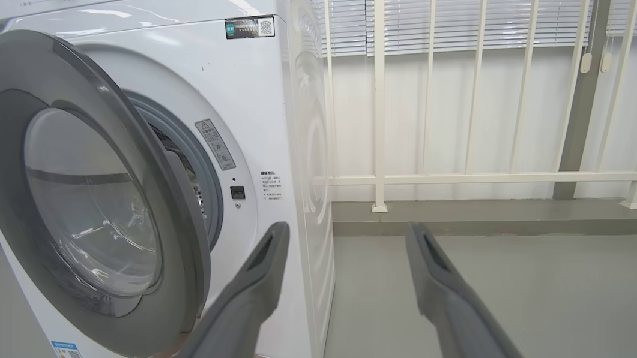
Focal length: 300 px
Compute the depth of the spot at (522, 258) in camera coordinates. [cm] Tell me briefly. About 94.4cm from the camera.
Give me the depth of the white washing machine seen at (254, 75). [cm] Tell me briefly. Maybe 38.8cm.
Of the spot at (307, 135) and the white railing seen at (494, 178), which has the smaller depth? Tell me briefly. The spot at (307, 135).
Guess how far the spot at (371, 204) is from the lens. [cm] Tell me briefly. 126.4cm.
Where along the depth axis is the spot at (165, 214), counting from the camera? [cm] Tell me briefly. 31.8cm from the camera.
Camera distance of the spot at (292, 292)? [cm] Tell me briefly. Roughly 47.8cm from the viewpoint.
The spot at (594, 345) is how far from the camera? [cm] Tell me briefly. About 59.7cm.
